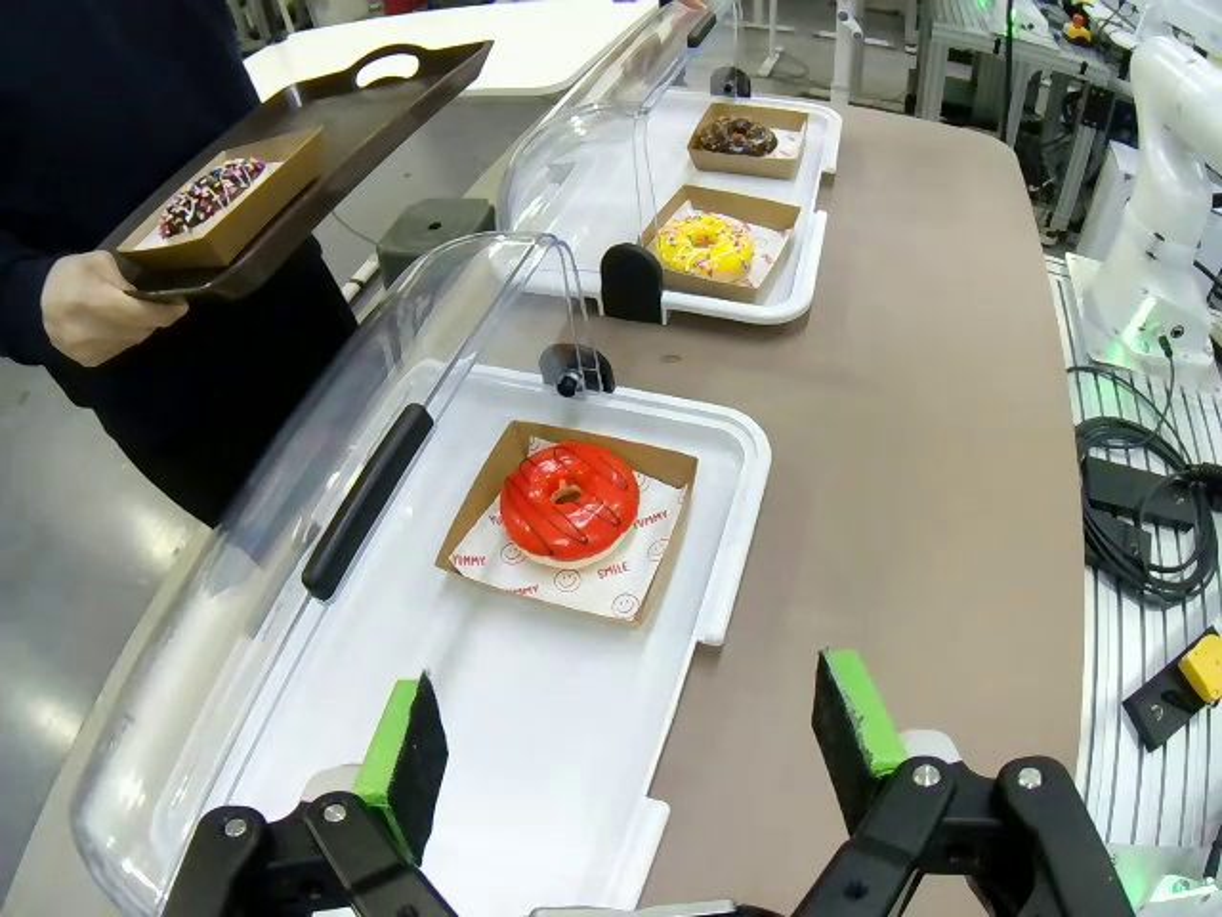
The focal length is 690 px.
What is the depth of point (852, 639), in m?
0.416
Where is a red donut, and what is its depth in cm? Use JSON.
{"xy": [569, 501], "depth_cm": 45.5}
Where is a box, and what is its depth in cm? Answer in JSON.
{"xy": [783, 119], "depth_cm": 79.3}
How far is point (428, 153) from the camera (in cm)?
219.3
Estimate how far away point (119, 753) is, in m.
0.230
